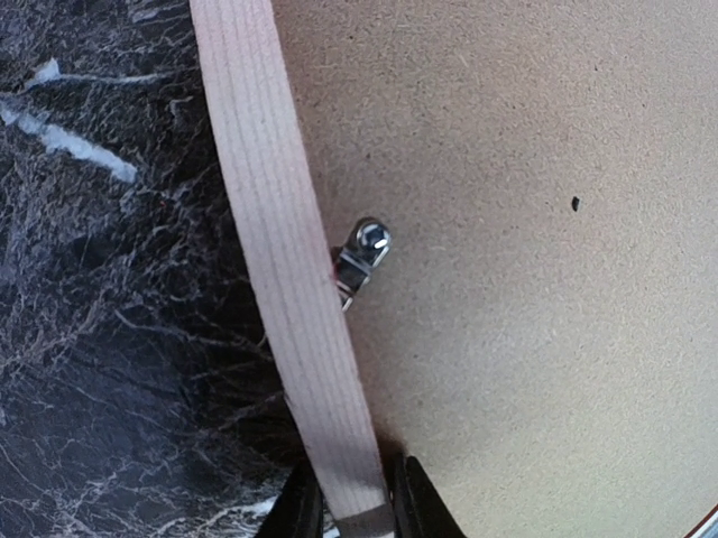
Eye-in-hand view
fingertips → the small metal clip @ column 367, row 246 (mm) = 60
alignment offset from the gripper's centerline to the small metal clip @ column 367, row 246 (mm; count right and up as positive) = (1, 58)
